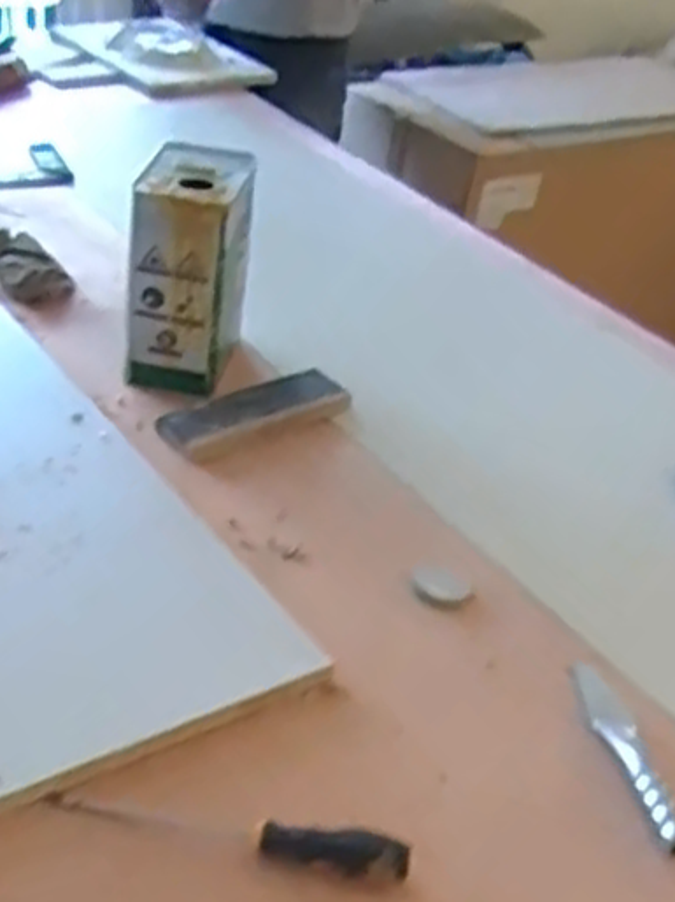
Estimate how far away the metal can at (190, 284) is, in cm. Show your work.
Edge pixels: (198, 144), (175, 391)
Physical size ~ 27.4 cm
Apparent size = sqrt((198 - 175)**2 + (391 - 144)**2) = 248 px
Focal length ~ 1210 px
Distance = focal length * physical size / apparent size = 1210 * 27.4 / 248 = 133.7 cm
